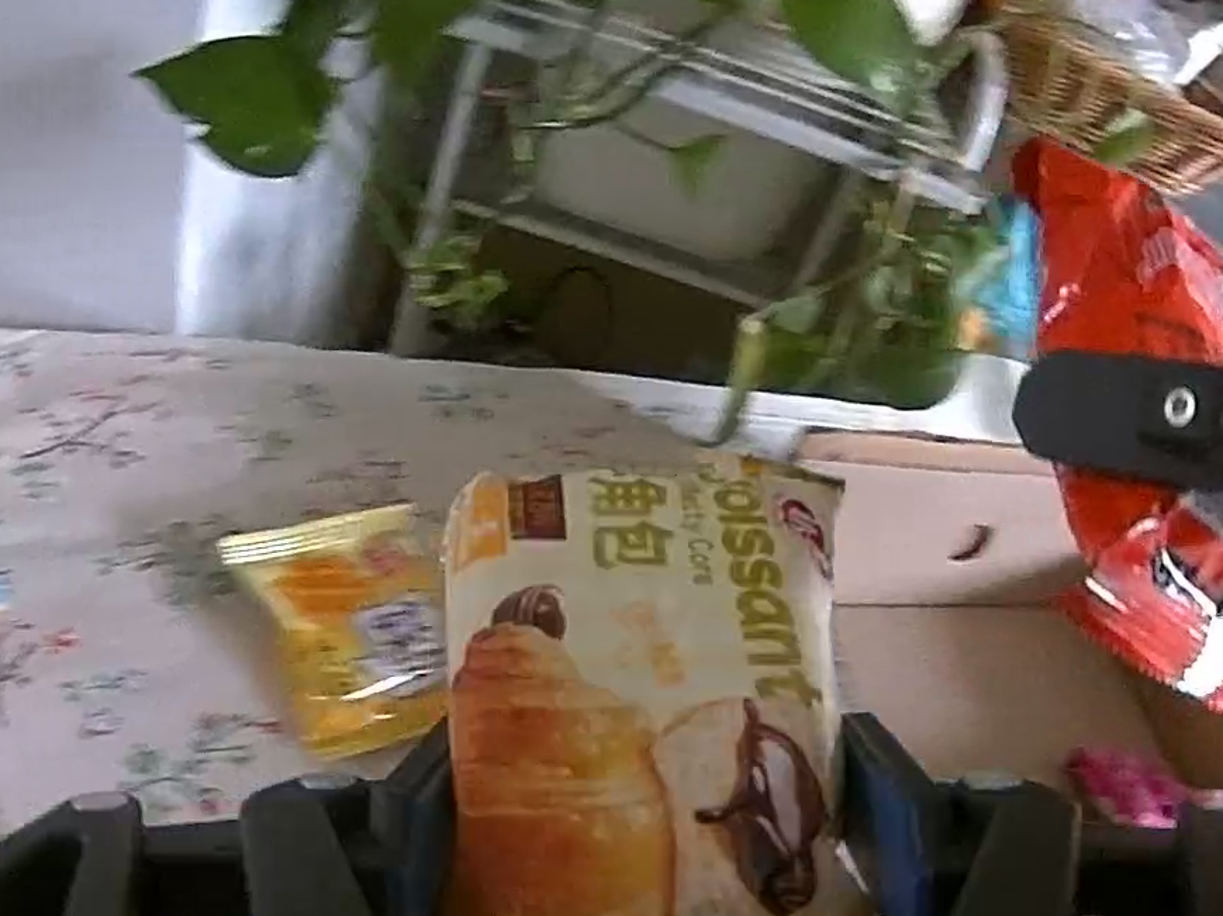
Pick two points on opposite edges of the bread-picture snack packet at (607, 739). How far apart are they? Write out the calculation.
True span: about 4.5 cm
Opposite edges: (452, 744), (836, 732)
Span in pixels = sqrt((836 - 452)^2 + (744 - 732)^2) = 384 px
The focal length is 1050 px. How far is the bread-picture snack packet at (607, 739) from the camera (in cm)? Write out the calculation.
Distance from the camera = focal length * true span / span in pixels = 1050 * 4.5 / 384 = 12.3 cm
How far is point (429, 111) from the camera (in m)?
0.612
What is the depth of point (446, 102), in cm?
60.0
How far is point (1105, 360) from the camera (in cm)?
14.0
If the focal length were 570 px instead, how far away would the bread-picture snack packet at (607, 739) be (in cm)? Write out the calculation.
Distance from the camera = focal length * true span / span in pixels = 570 * 4.5 / 384 = 6.7 cm
